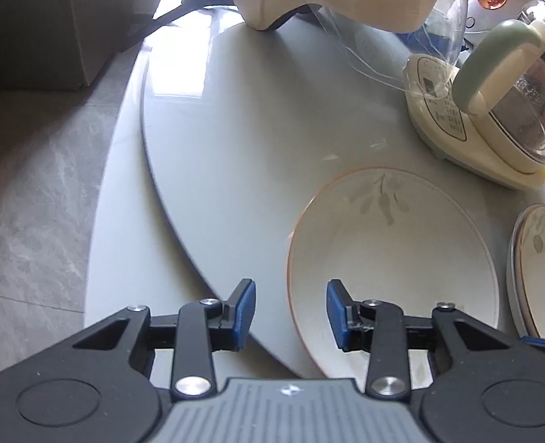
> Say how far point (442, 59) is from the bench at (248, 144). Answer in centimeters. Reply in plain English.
About 29.4 cm, straight-line.
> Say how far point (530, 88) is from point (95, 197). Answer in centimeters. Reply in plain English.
About 117.7 cm, straight-line.
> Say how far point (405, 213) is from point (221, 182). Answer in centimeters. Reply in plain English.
About 16.3 cm, straight-line.
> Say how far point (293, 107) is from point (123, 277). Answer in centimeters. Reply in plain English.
About 22.1 cm, straight-line.
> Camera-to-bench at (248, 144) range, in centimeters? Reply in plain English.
I'd estimate 28.8 cm.
